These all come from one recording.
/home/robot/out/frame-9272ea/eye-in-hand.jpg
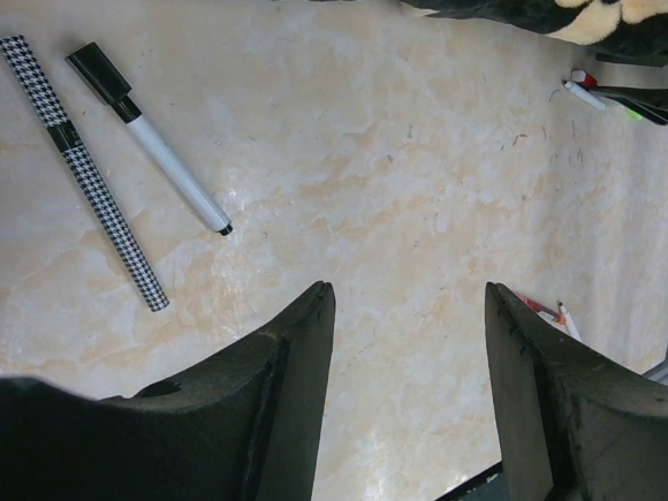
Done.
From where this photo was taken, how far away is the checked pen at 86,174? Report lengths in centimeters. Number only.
21
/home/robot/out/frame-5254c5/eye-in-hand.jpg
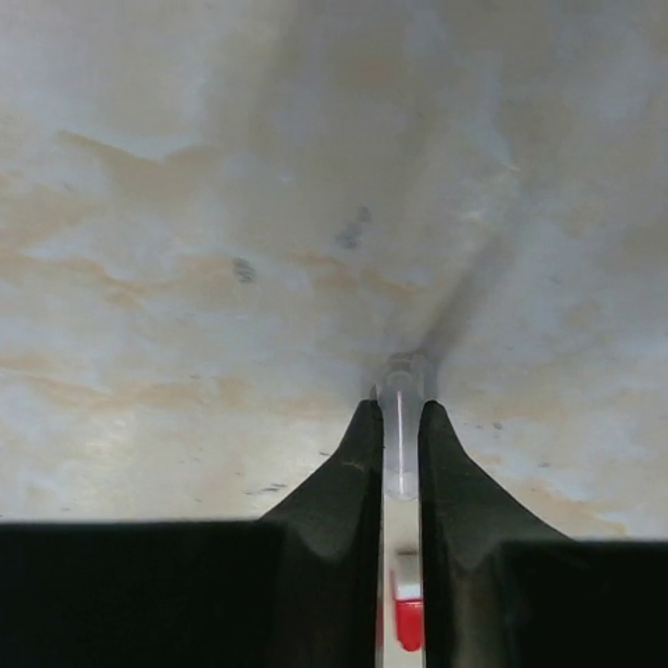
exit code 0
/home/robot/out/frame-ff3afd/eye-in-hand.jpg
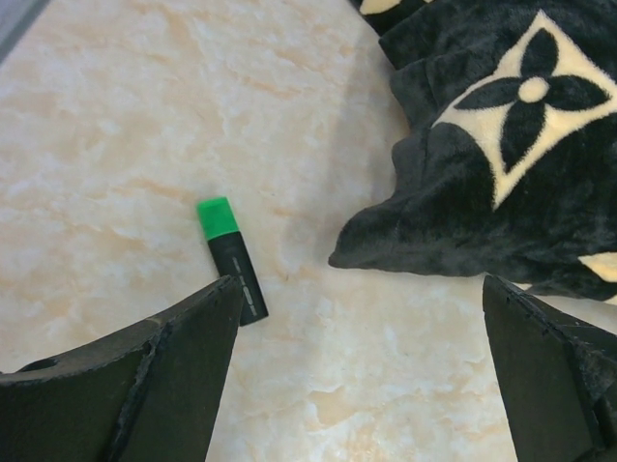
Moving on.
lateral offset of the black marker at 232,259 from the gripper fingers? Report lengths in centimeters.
10 left
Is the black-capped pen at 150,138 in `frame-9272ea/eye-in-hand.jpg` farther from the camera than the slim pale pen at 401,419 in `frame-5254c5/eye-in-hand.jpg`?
yes
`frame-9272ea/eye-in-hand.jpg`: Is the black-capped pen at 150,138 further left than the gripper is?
yes
